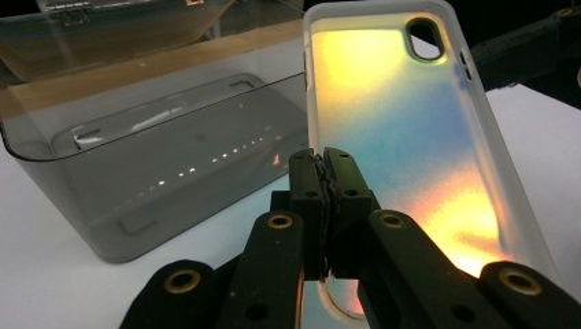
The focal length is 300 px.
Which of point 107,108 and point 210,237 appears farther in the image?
point 107,108

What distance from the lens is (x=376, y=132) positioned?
0.112 meters

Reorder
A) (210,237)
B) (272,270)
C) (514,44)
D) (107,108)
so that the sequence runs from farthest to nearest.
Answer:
1. (107,108)
2. (210,237)
3. (514,44)
4. (272,270)

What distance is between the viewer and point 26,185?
0.749ft

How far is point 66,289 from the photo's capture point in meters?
0.180

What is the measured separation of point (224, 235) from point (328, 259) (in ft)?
0.495

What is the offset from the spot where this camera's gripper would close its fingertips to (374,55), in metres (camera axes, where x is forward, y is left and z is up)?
(0.024, -0.030, 0.058)

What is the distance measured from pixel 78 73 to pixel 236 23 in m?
0.165

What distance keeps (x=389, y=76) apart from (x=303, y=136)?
11.9 centimetres

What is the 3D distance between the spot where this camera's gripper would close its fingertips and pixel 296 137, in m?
0.127

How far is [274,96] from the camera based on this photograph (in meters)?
0.188

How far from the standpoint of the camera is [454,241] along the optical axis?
0.092 meters

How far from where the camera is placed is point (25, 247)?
196 millimetres

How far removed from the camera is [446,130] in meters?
0.109

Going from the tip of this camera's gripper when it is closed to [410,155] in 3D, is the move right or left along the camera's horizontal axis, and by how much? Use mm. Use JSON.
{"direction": "right", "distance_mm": 33}

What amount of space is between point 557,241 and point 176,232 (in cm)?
30.0

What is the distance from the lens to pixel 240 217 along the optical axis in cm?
22.8

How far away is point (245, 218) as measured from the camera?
22.8cm

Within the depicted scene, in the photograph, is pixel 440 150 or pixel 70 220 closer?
pixel 440 150

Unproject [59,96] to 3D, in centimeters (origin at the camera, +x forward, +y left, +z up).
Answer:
(27.9, 21.9, 6.5)

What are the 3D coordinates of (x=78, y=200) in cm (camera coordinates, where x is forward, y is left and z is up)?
(14.4, 10.4, -1.8)

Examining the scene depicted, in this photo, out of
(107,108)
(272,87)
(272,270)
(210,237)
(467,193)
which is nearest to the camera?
(272,270)

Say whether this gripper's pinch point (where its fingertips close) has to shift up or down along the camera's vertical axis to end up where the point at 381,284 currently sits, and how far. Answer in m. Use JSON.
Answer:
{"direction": "down", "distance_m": 0.018}

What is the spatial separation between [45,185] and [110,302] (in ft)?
0.280

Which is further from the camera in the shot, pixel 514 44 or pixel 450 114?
pixel 514 44

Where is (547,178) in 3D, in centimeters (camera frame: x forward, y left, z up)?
(29.5, -25.6, -1.4)

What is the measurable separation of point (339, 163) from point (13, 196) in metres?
0.260
